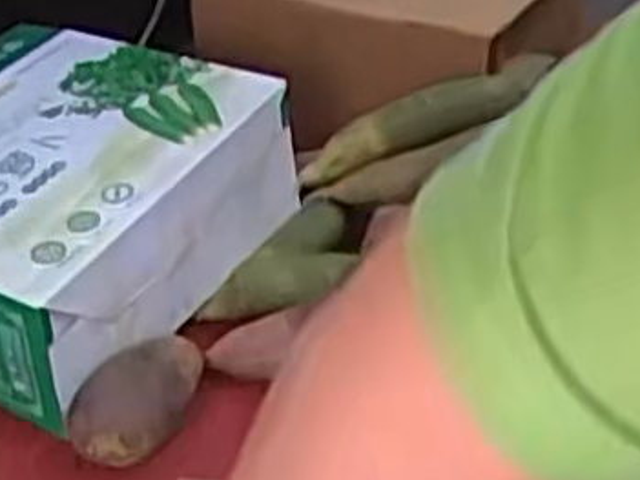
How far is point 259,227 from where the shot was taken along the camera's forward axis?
1150mm

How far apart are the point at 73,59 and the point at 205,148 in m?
0.243

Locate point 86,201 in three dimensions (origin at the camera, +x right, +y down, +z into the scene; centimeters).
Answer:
(-19.0, -3.1, 99.9)

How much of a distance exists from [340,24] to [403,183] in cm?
21.3

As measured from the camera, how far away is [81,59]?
3.980 feet

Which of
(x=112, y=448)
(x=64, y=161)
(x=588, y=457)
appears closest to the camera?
(x=588, y=457)

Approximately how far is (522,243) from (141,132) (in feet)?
2.928

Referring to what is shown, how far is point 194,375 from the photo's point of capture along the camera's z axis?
999 mm

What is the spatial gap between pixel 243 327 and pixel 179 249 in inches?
3.44

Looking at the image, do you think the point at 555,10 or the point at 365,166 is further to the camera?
the point at 555,10

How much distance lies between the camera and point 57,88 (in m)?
1.180

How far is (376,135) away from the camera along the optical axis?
1.204 metres

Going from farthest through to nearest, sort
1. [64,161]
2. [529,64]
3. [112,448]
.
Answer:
[529,64] → [64,161] → [112,448]

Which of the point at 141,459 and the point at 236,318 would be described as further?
the point at 236,318

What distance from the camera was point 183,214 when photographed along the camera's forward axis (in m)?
1.034

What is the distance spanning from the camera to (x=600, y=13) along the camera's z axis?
203.7 cm

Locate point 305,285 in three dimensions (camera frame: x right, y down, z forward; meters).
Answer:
(-0.013, 0.040, 1.073)

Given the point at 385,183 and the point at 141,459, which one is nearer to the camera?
the point at 141,459

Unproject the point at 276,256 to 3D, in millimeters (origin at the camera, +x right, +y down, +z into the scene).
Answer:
(-39, 15, 1093)

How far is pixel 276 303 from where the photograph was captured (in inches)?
41.96

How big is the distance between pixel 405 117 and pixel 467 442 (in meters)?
0.979

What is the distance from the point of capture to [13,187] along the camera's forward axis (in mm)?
1026

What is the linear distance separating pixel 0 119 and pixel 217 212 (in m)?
0.222
